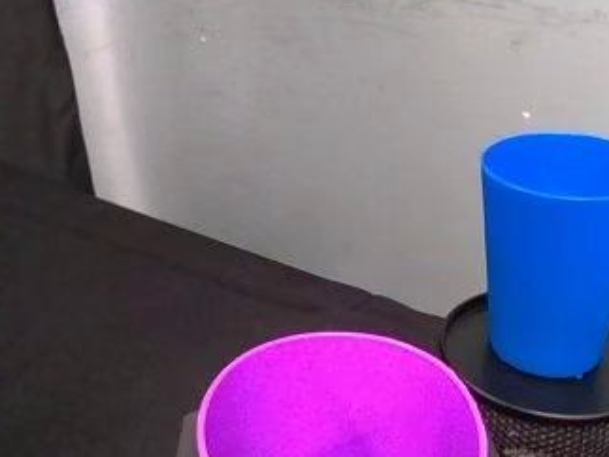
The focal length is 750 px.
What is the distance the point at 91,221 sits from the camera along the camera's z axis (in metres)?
0.621

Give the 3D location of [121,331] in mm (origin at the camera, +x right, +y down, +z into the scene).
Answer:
(-120, 67, 487)

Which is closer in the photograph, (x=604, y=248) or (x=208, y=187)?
(x=604, y=248)

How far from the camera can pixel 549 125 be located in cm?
70.0

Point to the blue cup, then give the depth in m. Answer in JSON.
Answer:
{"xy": [564, 250], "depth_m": 0.259}

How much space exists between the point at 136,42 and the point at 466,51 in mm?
461

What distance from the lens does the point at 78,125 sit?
964mm

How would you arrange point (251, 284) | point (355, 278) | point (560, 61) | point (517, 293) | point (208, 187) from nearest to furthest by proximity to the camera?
point (517, 293)
point (251, 284)
point (560, 61)
point (355, 278)
point (208, 187)

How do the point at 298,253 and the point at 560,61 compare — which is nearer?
the point at 560,61

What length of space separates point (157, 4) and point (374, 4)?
1.021ft

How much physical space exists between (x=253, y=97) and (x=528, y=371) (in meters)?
0.650

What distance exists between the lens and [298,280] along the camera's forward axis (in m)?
0.533

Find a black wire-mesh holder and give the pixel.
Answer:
(549,429)

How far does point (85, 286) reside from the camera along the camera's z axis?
1.750ft

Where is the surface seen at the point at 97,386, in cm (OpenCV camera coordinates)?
(-12.3, 9.3, 43.9)

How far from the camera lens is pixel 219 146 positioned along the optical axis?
0.962 m

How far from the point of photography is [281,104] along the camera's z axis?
0.871m

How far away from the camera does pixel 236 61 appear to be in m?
0.883

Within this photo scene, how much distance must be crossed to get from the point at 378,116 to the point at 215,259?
316 millimetres
